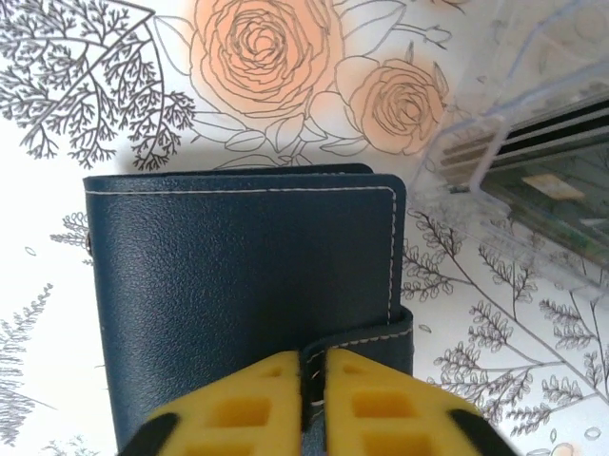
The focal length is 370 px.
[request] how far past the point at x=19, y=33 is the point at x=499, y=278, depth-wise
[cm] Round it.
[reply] 3
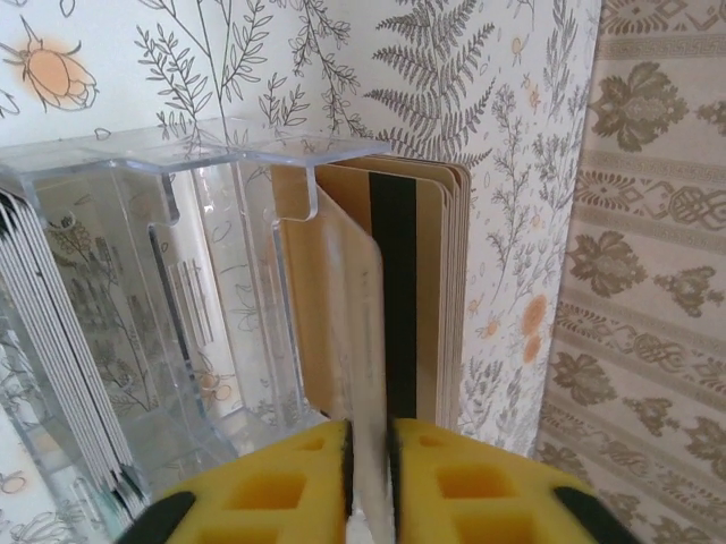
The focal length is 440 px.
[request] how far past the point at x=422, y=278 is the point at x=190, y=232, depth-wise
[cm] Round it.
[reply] 8
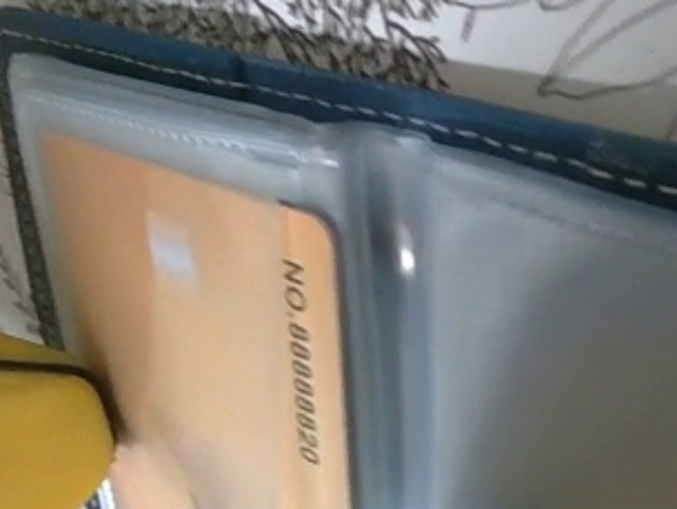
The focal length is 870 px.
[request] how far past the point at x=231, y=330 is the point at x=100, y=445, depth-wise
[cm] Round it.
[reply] 3
